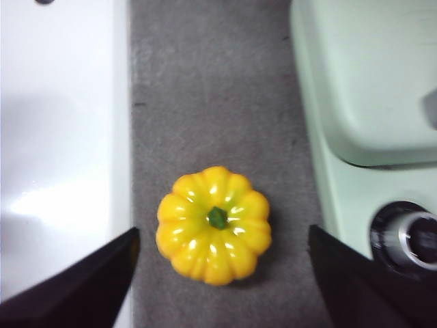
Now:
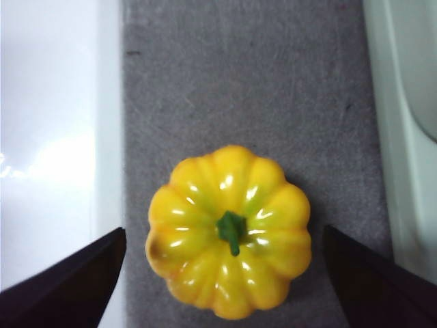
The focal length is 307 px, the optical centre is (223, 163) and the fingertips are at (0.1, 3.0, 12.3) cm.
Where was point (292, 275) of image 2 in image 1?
[259, 250]
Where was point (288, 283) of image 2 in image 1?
[256, 257]
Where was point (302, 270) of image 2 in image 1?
[266, 248]
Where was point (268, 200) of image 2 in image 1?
[241, 199]
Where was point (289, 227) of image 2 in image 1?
[255, 217]
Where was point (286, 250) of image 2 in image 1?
[254, 232]
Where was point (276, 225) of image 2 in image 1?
[247, 215]
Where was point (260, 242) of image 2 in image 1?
[237, 226]
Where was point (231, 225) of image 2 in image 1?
[218, 214]
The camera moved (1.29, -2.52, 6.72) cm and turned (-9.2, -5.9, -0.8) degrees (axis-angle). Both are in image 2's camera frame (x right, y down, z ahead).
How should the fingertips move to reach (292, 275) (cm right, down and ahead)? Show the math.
In image 1: (259, 250)
Lens distortion: small
Without the rotation = (259, 250) rotated by (9.2, 5.9, 0.8) degrees = (289, 200)
Shift in y = 200 - 275 = -75 px
Pixels from centre = 200 - 163 = 37 px
Depth = (focal length * move down - pixels from centre * move ahead) / shift = (307 * (-2.52) - 37 * 6.72) / (-75) = (-773.64 - 248.64) / (-75) = -1022.28 / (-75) = 13.6 cm
Right of the camera = (x - centre x) * depth / focal length = (292 - 223) * 13.6 / 307 = 3.1 cm
Down from the camera = (y - centre y) * depth / focal length = (275 - 163) * 13.6 / 307 = 5.0 cm
From the fingertips = (right, down, depth) - fingertips = (3.1, 5.0, 13.6) - (0.1, 3.0, 12.3) = (3.0, 2.0, 1.3) cm
Between the fingers? no
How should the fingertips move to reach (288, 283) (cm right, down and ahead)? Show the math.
In image 1: (256, 257)
Lens distortion: small
Without the rotation = (256, 257) rotated by (9.2, 5.9, 0.8) degrees = (286, 207)
Shift in y = 207 - 283 = -76 px
Pixels from centre = 207 - 163 = 44 px
Depth = (focal length * move down - pixels from centre * move ahead) / shift = (307 * (-2.52) - 44 * 6.72) / (-76) = (-773.64 - 295.68) / (-76) = -1069.32 / (-76) = 14.1 cm
Right of the camera = (x - centre x) * depth / focal length = (288 - 223) * 14.1 / 307 = 3.0 cm
Down from the camera = (y - centre y) * depth / focal length = (283 - 163) * 14.1 / 307 = 5.5 cm
From the fingertips = (right, down, depth) - fingertips = (3.0, 5.5, 14.1) - (0.1, 3.0, 12.3) = (2.9, 2.5, 1.8) cm
Between the fingers? no
